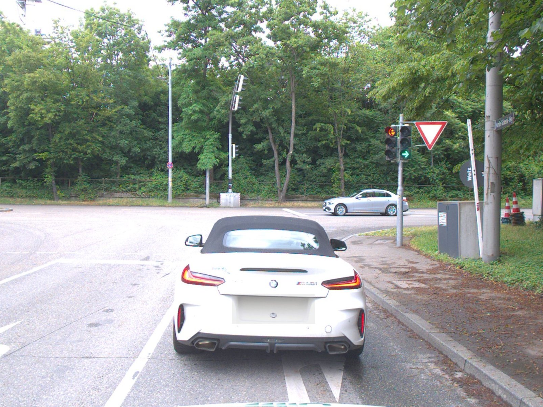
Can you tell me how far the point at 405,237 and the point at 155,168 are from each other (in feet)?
95.3

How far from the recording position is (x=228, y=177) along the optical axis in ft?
135

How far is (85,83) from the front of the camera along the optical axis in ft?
123

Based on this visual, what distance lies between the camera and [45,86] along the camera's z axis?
120ft

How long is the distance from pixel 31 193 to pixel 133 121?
8.92 metres

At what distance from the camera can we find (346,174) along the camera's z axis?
40.2m

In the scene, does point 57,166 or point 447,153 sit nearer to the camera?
point 57,166

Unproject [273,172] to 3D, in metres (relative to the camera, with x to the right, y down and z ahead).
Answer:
(0.12, -2.21, 41.49)

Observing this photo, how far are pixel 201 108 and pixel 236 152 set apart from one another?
13.1 feet

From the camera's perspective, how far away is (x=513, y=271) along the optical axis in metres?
9.97

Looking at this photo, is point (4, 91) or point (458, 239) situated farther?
point (4, 91)

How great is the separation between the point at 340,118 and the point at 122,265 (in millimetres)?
29998

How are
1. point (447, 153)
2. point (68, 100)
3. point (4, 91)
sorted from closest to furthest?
point (4, 91)
point (68, 100)
point (447, 153)

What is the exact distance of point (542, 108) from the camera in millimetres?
16330

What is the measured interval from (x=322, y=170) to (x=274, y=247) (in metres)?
36.6

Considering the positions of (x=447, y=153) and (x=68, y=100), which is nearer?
(x=68, y=100)

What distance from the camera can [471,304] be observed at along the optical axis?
766 centimetres

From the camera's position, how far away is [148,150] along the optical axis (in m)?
43.6

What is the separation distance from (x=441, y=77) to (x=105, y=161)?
3019cm

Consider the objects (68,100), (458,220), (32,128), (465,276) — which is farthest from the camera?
(68,100)

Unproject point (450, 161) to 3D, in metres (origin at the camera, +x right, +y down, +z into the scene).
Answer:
(14.84, -3.34, 45.64)

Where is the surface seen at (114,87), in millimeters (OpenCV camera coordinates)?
(-11284, -7979, 39124)

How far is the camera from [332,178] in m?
40.4
